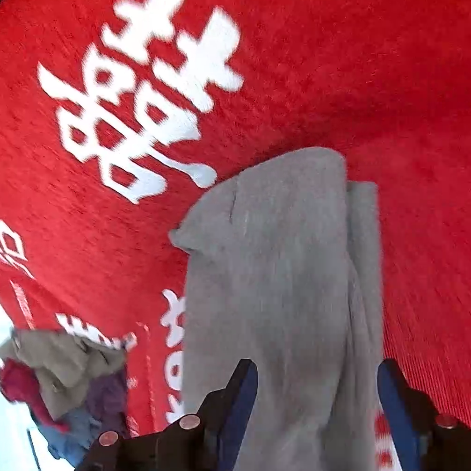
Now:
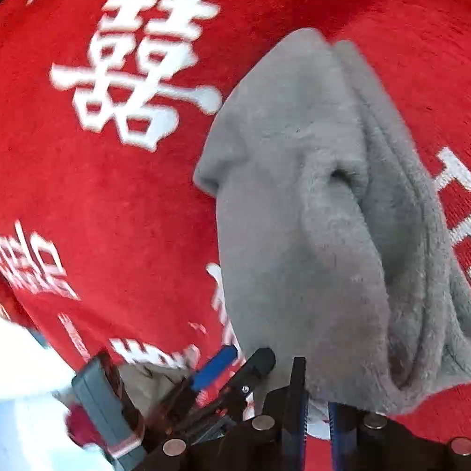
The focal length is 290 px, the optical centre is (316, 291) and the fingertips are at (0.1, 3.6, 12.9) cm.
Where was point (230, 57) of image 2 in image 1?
[239, 144]
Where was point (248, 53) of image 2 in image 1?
[260, 146]
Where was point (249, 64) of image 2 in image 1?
[259, 157]
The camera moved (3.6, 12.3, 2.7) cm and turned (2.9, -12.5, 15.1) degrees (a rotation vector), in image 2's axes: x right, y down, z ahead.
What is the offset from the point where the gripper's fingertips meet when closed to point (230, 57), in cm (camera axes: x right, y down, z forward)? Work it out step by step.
Same point in image 1: (239, 144)
Lens distortion: too large to triangulate
Depth by eye ~ 19.0 cm
Right of the camera ~ -7.9 cm
Down from the camera ~ -21.3 cm
From the fingertips = (right, down, depth) - fingertips = (-7.9, -21.3, 19.0) - (0.1, 3.6, 12.9) = (-8.0, -24.9, 6.1) cm
Between the fingers? no
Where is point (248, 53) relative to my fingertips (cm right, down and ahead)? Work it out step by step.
Same point in image 1: (260, 146)
Lens distortion: too large to triangulate
Depth by eye ~ 19.1 cm
Right of the camera ~ -6.2 cm
Down from the camera ~ -21.6 cm
From the fingertips = (right, down, depth) - fingertips = (-6.2, -21.6, 19.1) - (0.1, 3.6, 12.9) = (-6.3, -25.2, 6.2) cm
Between the fingers? no
